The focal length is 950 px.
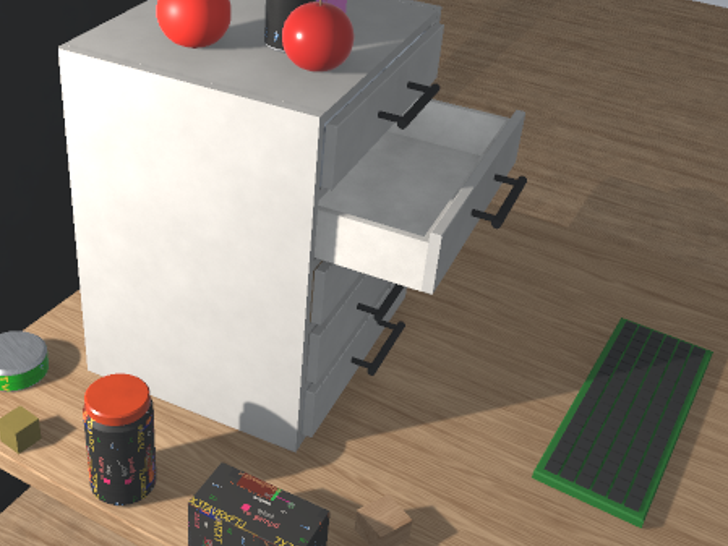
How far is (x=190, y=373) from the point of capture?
114.1cm

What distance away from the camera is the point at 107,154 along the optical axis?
101.1 centimetres

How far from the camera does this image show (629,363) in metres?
1.308

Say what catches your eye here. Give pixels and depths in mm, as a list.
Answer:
- jar [120, 439]: 983 mm
- box [258, 530]: 951 mm
- keyboard [625, 422]: 1215 mm
- block [18, 430]: 1077 mm

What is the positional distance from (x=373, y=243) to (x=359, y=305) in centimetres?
20.9

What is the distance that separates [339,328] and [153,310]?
220 millimetres

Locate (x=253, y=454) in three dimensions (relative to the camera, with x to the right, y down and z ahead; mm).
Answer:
(-131, 215, 1129)

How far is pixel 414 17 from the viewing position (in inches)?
44.15

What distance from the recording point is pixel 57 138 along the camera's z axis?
1.704 m

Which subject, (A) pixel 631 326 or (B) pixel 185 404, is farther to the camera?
(A) pixel 631 326

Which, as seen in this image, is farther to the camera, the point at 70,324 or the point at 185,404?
the point at 70,324

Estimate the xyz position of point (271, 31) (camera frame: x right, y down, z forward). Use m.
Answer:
(-0.097, -0.254, 0.990)

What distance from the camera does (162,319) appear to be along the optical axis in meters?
1.112

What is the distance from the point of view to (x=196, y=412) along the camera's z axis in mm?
1173

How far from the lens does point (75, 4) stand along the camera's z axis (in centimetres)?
162.5

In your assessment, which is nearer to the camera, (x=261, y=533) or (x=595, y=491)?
(x=261, y=533)

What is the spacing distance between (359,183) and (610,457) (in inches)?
17.42

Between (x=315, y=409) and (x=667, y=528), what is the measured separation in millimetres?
417
